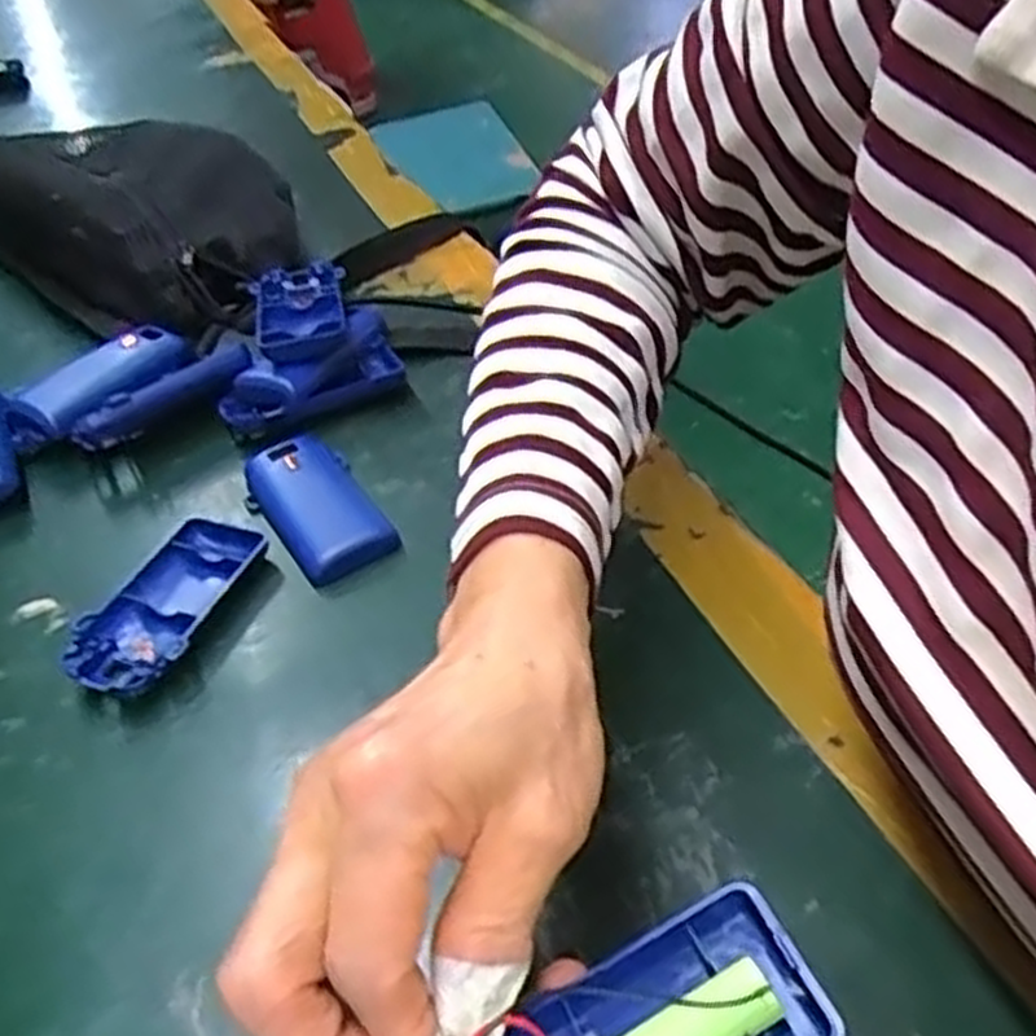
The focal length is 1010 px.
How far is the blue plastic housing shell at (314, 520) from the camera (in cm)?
46.2
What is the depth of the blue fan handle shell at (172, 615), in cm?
42.5
